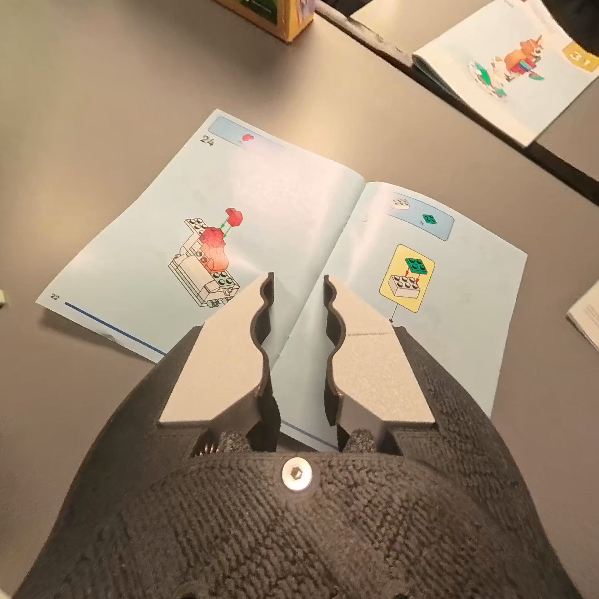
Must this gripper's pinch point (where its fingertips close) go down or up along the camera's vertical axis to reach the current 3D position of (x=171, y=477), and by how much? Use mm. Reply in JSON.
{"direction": "down", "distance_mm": 49}

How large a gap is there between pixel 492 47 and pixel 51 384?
42.8 cm

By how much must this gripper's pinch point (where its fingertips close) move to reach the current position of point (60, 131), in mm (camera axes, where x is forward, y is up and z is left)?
(16, 99, 160)

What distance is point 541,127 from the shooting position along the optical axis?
218 mm

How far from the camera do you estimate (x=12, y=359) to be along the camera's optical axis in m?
0.13

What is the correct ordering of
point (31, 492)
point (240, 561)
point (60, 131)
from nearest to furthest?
point (240, 561), point (31, 492), point (60, 131)

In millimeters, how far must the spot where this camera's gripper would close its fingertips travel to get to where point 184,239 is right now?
74

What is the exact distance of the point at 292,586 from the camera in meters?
0.04

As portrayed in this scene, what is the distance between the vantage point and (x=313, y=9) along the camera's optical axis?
0.719 feet

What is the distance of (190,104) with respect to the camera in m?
0.19

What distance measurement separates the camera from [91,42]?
193 millimetres

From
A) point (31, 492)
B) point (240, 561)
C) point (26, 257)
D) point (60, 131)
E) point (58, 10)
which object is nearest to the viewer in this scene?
point (240, 561)

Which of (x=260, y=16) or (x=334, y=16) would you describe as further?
(x=334, y=16)

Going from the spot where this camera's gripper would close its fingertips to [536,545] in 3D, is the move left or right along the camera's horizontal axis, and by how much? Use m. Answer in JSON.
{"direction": "right", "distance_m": 0.042}

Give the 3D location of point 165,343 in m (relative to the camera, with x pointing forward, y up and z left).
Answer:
(0.137, -0.024, 0.073)

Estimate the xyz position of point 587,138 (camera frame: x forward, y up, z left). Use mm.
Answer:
(222, 142, -254)

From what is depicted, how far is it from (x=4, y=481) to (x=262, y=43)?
333 mm

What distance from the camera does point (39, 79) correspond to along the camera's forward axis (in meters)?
0.18

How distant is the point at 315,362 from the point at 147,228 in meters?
0.13

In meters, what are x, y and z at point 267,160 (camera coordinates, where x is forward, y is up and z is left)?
(0.179, 0.099, 0.023)

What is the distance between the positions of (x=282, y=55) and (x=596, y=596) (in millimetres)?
399

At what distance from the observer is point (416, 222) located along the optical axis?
17.3 centimetres

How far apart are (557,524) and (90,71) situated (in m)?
0.41

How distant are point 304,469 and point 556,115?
34.9 centimetres

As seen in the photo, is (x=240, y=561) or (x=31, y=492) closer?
(x=240, y=561)

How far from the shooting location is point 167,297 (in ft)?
0.47
